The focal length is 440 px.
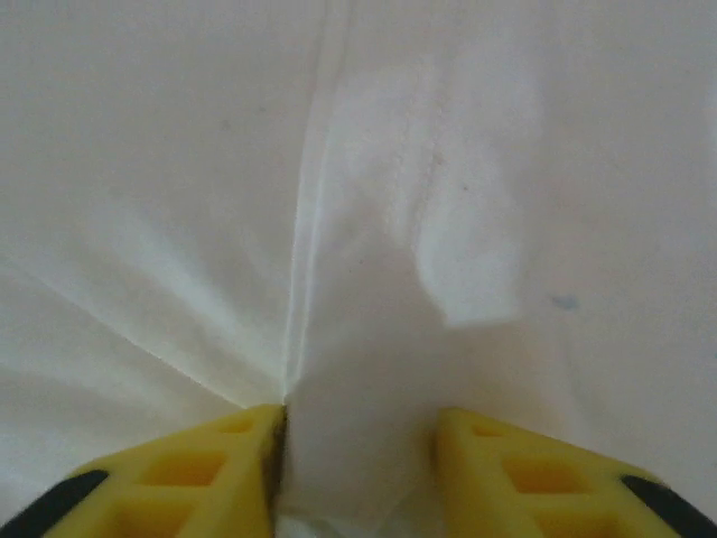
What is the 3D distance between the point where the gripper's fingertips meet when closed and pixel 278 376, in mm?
21

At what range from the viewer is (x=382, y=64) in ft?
0.336

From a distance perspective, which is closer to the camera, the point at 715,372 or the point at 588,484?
the point at 588,484

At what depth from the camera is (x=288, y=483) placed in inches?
3.40

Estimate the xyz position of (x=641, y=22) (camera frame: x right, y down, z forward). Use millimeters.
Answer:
(71, -61, 109)

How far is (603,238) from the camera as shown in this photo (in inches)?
4.08

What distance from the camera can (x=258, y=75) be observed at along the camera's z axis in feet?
0.328

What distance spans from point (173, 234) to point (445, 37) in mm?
78

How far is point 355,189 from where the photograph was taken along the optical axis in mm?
94

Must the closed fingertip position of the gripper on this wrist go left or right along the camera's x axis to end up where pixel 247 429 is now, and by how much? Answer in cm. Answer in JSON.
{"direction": "left", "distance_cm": 2.1}

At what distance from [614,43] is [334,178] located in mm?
78

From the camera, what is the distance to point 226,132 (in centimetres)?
9.8

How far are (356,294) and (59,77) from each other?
0.266 feet

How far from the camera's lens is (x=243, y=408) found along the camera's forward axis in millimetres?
94

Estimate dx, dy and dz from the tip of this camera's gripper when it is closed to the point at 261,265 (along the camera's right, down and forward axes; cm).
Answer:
(-2.2, -3.5, 0.3)

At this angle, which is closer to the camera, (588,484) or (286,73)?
(588,484)

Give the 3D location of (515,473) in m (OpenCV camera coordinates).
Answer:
(0.026, 0.033, 0.071)

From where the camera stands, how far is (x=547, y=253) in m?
0.102

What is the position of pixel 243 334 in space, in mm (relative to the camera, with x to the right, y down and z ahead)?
(-24, 14, 95)

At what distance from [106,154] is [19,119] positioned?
0.020 m

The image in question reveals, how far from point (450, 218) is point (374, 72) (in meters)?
0.038

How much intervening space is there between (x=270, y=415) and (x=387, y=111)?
0.232 feet

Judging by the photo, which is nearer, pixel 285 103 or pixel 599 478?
pixel 599 478

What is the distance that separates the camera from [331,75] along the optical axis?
10.1cm
